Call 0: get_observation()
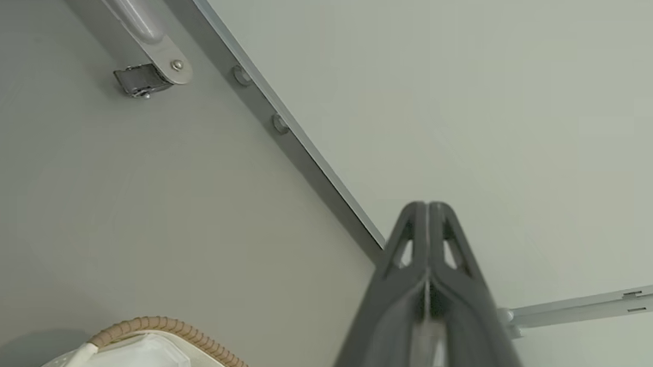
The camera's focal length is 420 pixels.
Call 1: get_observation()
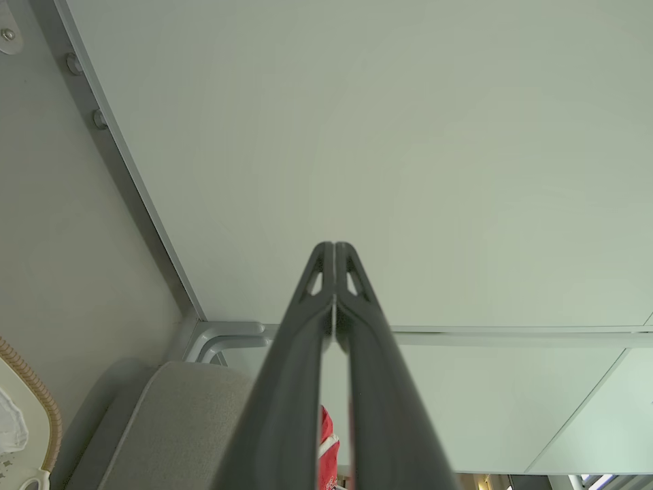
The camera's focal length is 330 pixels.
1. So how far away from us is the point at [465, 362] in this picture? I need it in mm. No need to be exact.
Around 973 millimetres
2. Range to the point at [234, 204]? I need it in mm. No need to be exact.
Around 686 millimetres
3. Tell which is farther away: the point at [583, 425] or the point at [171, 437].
The point at [583, 425]
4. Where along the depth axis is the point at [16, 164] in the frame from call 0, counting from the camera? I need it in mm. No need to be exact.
Around 496 millimetres
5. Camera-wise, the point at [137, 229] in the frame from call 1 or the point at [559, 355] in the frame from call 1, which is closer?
The point at [137, 229] in the frame from call 1
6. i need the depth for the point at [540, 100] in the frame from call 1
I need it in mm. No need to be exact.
Around 504 millimetres
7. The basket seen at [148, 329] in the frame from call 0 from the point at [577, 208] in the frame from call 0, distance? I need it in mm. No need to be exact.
Around 640 millimetres
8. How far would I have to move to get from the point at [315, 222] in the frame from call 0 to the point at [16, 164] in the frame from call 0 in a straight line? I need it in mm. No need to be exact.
Around 457 millimetres
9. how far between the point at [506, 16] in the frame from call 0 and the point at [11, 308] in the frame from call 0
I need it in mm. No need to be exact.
Around 636 millimetres
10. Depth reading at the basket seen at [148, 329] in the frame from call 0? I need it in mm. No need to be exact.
Around 386 millimetres
